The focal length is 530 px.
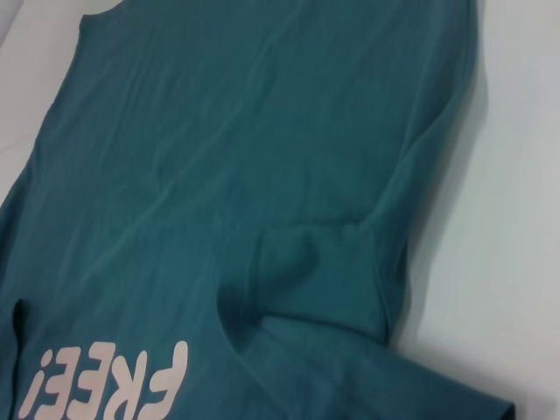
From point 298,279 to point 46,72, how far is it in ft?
2.073

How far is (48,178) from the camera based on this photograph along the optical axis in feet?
1.864

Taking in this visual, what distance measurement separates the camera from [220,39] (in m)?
0.477

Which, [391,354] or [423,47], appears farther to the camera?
[423,47]

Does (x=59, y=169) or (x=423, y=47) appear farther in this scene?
(x=59, y=169)

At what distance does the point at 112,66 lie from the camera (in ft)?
1.987

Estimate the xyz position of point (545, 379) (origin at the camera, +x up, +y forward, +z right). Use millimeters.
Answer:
(-61, 196, 96)

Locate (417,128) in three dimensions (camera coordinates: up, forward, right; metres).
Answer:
(0.045, 0.281, 0.070)

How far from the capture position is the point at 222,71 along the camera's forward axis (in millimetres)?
448

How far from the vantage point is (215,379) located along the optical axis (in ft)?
0.953

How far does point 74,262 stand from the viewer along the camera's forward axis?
1.476 ft

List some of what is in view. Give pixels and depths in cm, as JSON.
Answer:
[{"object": "folded sleeve", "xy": [320, 270], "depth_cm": 27.5}, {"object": "lettering", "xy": [101, 385], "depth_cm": 35.1}]

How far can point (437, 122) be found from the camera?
0.272 meters

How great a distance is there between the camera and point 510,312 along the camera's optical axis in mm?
215

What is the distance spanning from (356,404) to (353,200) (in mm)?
109

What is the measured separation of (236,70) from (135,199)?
13.5cm

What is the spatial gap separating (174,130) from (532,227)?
309mm

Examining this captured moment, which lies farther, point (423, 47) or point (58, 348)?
point (58, 348)
